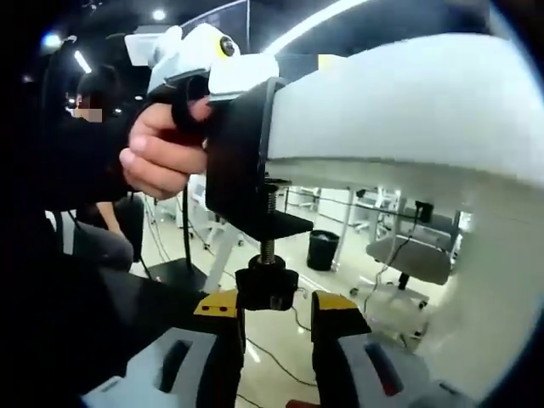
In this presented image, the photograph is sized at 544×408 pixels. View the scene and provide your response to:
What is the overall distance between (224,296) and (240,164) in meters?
0.075

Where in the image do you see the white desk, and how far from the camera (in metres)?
(408, 110), 0.020 metres

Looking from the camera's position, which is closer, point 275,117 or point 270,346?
point 275,117

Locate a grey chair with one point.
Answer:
(416, 254)

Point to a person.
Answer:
(93,170)

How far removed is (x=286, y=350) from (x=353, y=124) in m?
0.869

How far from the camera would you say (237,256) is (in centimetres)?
144.2

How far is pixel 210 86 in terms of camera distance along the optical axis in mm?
67

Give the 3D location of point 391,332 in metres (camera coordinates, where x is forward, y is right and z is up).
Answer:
(0.624, 0.584, -0.668)

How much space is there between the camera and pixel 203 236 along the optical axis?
1.617 metres

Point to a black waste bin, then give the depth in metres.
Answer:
[322,249], 1.347 metres

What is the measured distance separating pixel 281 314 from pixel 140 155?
0.976 meters

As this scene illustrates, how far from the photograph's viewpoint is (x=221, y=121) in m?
0.075

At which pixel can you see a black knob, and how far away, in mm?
(267,288), 93 mm

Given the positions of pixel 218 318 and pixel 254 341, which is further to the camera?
pixel 254 341

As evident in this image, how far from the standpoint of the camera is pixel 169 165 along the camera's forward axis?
10.5 cm

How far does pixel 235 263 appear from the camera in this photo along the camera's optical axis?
4.316 feet

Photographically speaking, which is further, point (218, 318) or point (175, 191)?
point (175, 191)

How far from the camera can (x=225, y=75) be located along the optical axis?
0.066m

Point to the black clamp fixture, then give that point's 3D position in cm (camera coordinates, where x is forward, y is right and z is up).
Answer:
(238,144), at (6.2, -1.5, 2.2)

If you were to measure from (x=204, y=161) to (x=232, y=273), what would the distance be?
3.970 feet

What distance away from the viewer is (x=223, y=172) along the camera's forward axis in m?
0.074

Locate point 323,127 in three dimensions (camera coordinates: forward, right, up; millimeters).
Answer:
(36, 10, 17)
